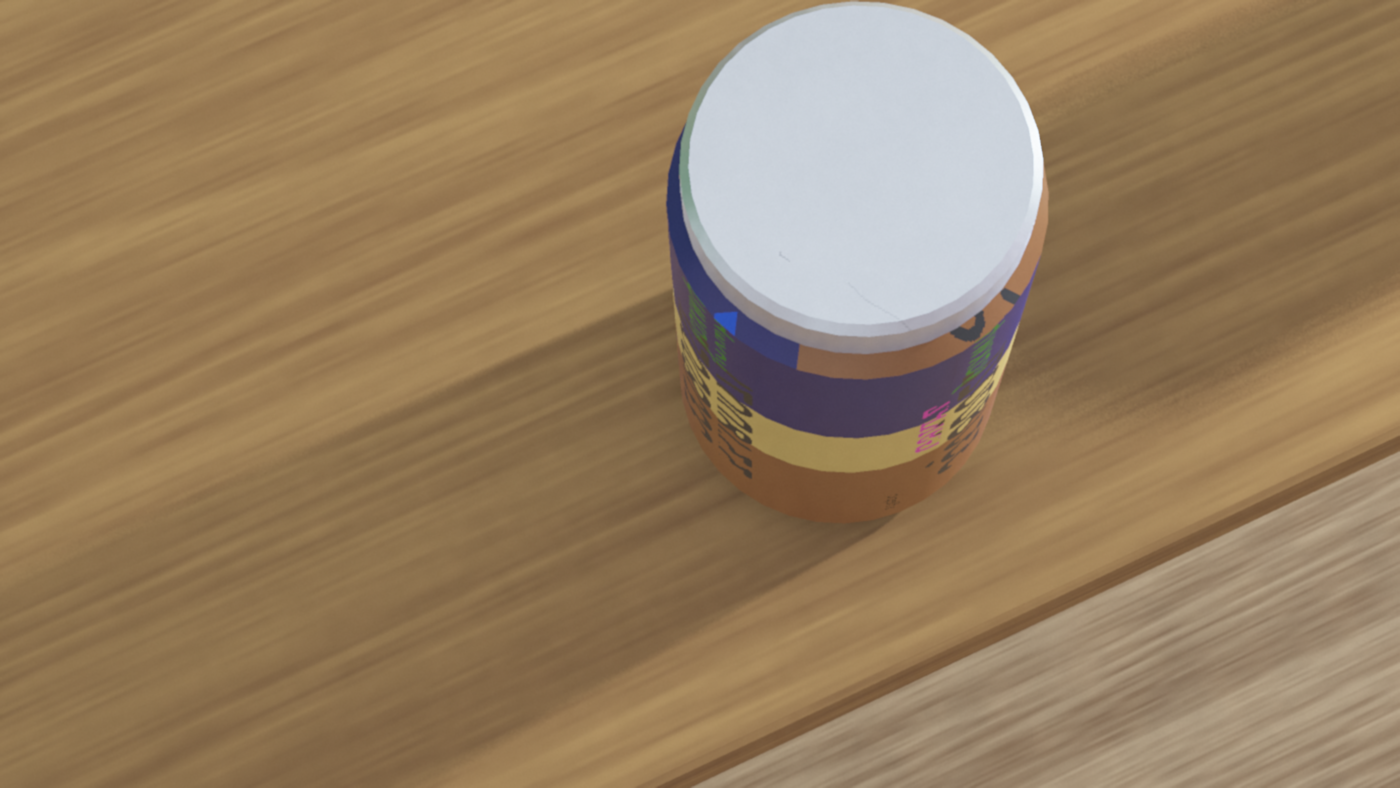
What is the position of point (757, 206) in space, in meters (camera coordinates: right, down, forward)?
(0.012, -0.039, 0.517)

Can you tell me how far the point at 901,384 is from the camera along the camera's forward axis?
0.532 meters

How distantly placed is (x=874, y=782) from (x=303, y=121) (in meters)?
0.913

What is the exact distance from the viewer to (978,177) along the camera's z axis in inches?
20.39

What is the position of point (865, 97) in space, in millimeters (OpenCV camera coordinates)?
(35, -63, 524)

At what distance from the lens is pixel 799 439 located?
1.883 feet

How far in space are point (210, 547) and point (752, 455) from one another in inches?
5.88

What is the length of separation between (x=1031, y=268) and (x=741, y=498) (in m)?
0.142

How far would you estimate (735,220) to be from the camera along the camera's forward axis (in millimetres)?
516

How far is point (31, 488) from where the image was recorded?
25.67 inches

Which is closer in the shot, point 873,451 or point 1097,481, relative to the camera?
point 873,451

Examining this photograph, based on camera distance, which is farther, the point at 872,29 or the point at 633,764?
the point at 633,764

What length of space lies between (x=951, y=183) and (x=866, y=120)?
0.023 m

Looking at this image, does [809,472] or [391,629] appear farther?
[391,629]

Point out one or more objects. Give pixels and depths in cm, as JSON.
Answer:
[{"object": "jar", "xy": [851, 256], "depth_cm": 51.3}]

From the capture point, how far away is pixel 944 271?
1.678 feet

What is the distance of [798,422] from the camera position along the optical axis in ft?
1.843

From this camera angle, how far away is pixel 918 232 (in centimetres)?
51.4
